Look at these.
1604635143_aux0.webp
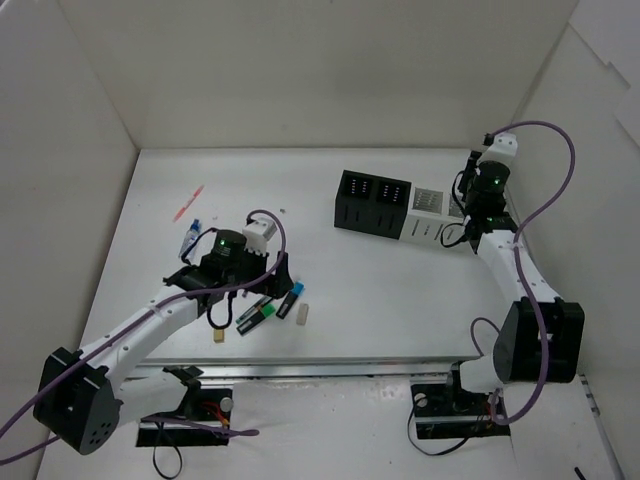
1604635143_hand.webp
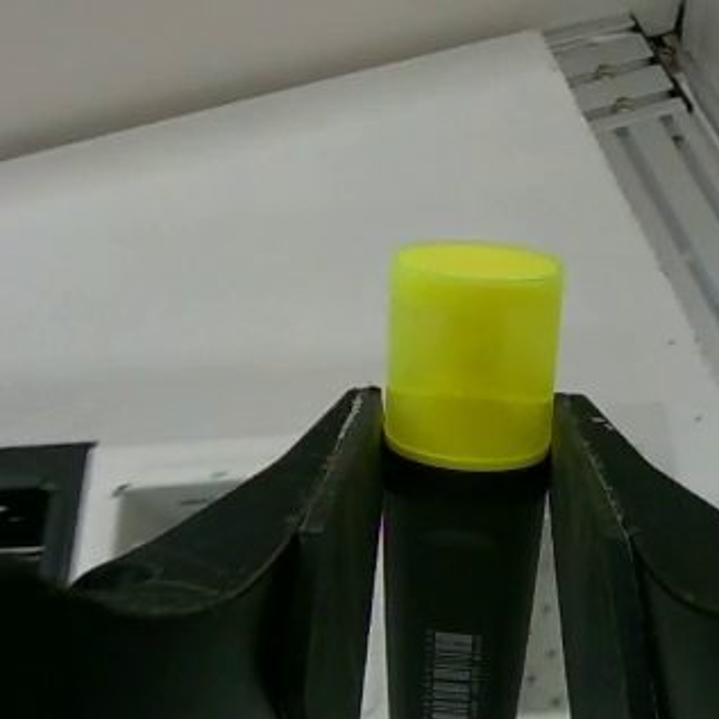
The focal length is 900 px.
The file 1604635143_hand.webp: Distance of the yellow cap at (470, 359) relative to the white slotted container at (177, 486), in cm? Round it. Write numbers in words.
eighteen centimetres
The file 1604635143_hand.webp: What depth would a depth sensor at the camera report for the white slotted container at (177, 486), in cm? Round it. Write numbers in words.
twenty-eight centimetres
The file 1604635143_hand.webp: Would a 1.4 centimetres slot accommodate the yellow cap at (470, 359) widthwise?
no
